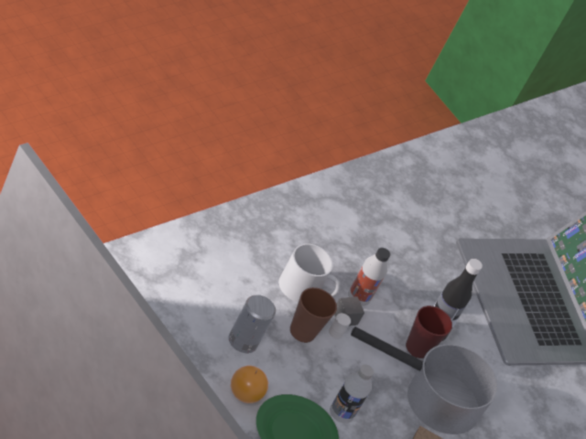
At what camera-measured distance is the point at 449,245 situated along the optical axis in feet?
18.093

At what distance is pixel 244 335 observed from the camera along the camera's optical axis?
5.046m

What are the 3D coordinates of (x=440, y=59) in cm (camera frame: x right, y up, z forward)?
(42.0, 45.4, 693.0)

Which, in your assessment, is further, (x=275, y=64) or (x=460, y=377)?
(x=275, y=64)

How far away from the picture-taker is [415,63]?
7.046 meters

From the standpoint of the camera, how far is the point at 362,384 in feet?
16.332

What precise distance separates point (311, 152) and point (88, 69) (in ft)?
2.124

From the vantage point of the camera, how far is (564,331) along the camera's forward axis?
5.440 metres

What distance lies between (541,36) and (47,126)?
1.359 m

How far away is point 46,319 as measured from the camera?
475.1cm

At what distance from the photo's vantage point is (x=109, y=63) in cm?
660.9

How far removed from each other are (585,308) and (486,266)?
9.50 inches

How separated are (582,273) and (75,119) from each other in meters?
1.571

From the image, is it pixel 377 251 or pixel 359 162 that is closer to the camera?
pixel 377 251

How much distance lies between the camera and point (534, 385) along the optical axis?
531.6 centimetres

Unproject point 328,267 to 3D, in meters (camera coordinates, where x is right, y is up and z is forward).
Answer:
(0.076, -0.103, 5.233)

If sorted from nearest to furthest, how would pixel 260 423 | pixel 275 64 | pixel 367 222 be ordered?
1. pixel 260 423
2. pixel 367 222
3. pixel 275 64
